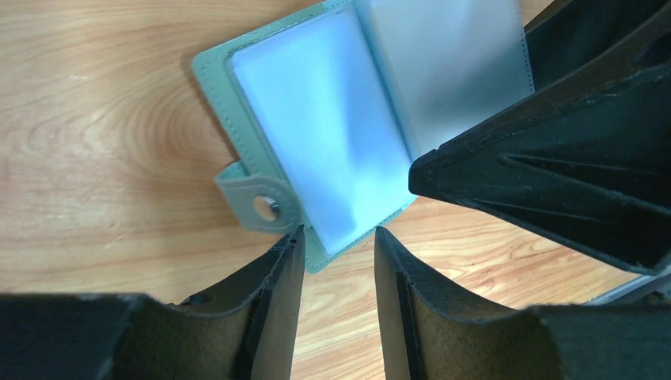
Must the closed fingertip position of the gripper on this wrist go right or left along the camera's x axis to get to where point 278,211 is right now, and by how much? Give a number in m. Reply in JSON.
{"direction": "left", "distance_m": 0.025}

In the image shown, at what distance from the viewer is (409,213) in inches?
7.58

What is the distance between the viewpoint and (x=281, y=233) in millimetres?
147

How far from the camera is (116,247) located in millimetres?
126

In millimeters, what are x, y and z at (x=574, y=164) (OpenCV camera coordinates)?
(70, -9, 102)

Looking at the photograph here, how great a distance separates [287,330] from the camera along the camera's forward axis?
0.101 metres

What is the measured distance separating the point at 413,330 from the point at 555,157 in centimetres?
7.2

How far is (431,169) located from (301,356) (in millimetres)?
120

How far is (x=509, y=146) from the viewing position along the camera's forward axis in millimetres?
105

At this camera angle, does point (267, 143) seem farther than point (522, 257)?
No

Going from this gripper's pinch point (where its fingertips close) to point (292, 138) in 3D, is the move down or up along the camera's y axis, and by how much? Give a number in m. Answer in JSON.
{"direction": "up", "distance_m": 0.039}

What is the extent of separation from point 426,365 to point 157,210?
11.3 cm

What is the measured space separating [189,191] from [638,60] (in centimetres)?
14.2

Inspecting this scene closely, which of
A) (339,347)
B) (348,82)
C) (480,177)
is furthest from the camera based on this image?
(339,347)

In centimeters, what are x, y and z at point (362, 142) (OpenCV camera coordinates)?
(0.9, -2.3, 15.3)

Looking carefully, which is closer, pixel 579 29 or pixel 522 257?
pixel 579 29

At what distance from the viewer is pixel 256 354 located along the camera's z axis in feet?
0.210

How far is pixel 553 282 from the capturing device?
28.5 cm

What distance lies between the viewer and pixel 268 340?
74mm

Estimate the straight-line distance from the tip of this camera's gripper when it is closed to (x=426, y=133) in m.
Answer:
0.061

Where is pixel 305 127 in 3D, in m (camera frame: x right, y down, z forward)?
(-0.015, -0.026, 0.138)

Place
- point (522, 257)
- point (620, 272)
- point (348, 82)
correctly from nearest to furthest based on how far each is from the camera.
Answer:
point (348, 82) → point (522, 257) → point (620, 272)

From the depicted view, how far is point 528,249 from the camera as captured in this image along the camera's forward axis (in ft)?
0.843

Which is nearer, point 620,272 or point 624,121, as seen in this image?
point 624,121

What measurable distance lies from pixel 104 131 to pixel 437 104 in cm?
13.1

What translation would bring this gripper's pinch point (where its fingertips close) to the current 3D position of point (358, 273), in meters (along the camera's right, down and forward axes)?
(0.010, 0.025, 0.034)

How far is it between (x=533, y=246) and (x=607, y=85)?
8.24 inches
